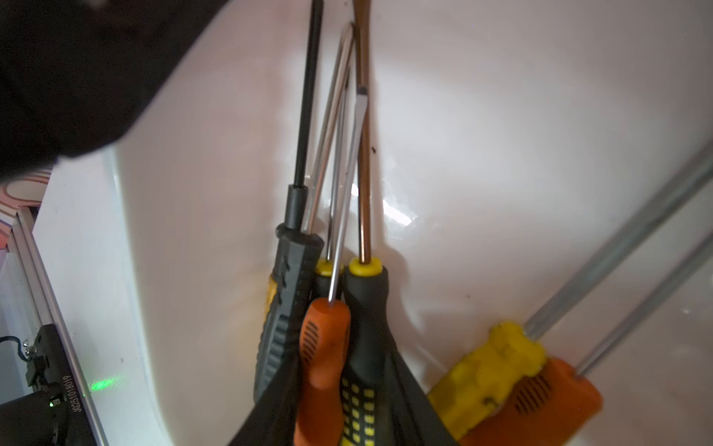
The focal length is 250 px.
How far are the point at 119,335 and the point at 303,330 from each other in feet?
0.87

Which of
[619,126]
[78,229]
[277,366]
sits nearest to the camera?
[619,126]

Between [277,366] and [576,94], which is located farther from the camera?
[277,366]

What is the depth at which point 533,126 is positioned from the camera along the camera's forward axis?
0.07 m

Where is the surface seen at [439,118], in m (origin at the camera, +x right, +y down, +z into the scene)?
(0.031, -0.032, 0.083)

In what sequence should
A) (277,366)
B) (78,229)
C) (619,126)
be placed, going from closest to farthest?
1. (619,126)
2. (277,366)
3. (78,229)

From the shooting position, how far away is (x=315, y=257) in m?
0.09

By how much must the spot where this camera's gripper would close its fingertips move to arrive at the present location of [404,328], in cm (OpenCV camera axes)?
(2.4, -0.7, 1.5)

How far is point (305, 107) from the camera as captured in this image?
0.09 meters

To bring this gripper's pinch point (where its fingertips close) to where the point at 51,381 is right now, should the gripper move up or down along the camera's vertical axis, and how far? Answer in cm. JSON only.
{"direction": "down", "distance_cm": 11.2}

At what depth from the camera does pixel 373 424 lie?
8.7 centimetres

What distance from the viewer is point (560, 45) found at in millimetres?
69

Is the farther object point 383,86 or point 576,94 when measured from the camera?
point 383,86

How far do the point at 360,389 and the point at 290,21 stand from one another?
118 millimetres

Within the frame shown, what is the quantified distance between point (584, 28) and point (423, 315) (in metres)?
0.10

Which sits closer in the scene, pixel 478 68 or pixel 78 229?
pixel 478 68

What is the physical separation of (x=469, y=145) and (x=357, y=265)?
2.10 inches

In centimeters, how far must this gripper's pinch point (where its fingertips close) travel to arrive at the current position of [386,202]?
6.0

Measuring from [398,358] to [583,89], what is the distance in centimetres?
9.3

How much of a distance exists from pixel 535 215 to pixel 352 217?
0.191 ft

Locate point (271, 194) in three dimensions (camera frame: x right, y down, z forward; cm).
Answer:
(-3.0, -1.0, 10.0)

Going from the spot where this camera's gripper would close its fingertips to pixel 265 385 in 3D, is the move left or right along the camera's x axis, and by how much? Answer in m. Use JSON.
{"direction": "left", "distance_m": 0.030}

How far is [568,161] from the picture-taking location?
0.238ft

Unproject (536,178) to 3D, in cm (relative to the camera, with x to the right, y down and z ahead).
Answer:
(5.8, -1.2, 7.6)

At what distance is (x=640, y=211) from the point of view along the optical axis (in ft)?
0.22

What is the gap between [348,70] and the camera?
0.08 m

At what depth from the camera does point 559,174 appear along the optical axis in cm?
7.4
